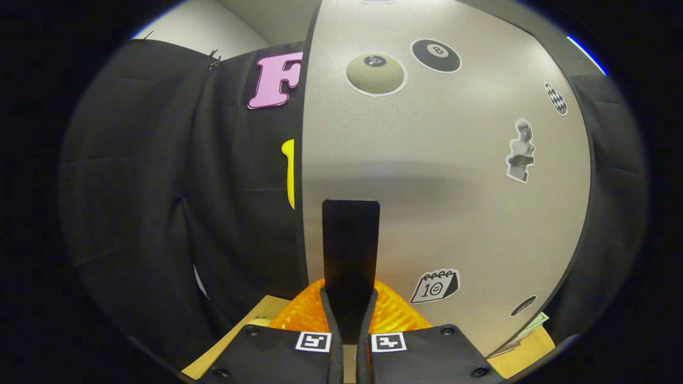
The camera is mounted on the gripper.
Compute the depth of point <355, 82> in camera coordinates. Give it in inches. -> About 5.0in.
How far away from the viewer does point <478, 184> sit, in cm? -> About 12.4cm.
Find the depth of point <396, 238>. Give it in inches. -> About 5.4in.
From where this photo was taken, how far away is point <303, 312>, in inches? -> About 3.4in.
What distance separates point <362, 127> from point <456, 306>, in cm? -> About 20.4cm.
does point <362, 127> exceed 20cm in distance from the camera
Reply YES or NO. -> NO.
